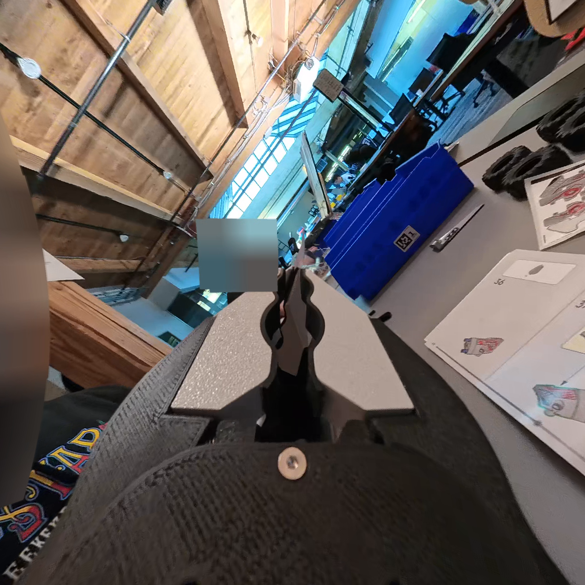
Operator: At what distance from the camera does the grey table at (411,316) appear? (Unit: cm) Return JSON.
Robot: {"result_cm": 33.4}
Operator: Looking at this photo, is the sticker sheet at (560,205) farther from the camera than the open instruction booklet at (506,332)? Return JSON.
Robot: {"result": true}
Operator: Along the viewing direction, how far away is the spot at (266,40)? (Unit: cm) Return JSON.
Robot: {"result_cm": 419.8}
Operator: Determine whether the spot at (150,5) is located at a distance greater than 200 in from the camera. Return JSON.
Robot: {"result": false}
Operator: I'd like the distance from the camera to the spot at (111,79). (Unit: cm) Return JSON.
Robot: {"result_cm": 252.9}
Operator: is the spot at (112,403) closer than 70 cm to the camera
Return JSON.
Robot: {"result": true}
